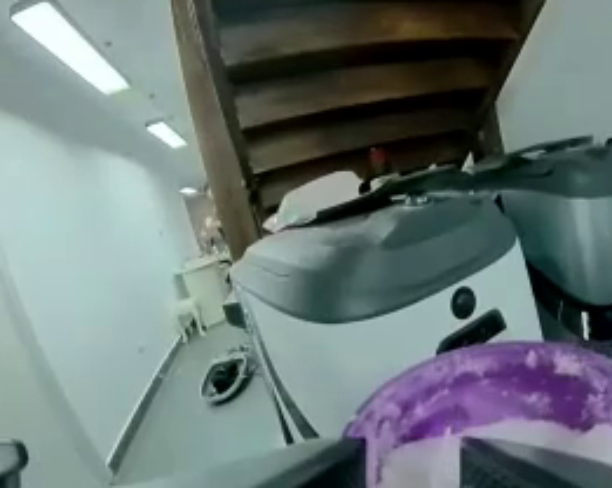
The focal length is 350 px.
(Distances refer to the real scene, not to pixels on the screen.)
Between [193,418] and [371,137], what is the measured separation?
2.149m

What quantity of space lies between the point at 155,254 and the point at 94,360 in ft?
6.664

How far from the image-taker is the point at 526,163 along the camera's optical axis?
838 millimetres

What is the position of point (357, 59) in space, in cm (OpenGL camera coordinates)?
(17.0, 71.3, -128.5)

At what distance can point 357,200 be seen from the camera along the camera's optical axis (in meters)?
0.606

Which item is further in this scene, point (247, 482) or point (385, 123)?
point (385, 123)

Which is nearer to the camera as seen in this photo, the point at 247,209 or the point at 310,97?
the point at 310,97

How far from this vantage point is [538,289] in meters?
0.843

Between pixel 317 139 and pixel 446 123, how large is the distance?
0.675 meters

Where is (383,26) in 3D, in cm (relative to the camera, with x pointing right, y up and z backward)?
(23.4, 76.9, -112.5)

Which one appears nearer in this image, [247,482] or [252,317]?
[247,482]

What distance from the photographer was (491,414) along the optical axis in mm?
209

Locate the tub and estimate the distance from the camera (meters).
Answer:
(535, 378), 0.187 meters

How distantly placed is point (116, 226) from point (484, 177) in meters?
3.450

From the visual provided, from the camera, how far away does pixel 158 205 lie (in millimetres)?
4826

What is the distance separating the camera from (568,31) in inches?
38.04

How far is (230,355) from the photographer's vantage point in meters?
2.836

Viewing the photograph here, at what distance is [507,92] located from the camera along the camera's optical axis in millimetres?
1408
